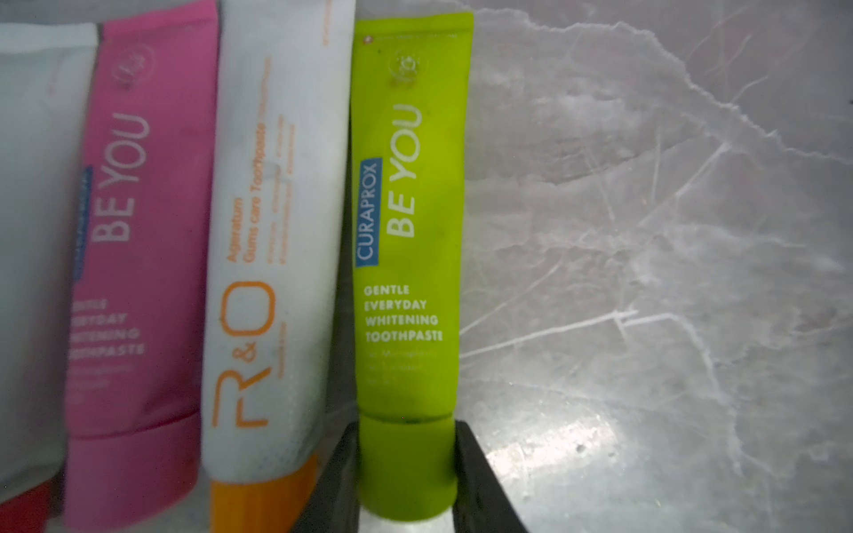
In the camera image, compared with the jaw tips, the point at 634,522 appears lower.
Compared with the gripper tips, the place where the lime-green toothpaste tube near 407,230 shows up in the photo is higher.
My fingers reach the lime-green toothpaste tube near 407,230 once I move 0 inches left, 2 inches up and 1 inch forward.
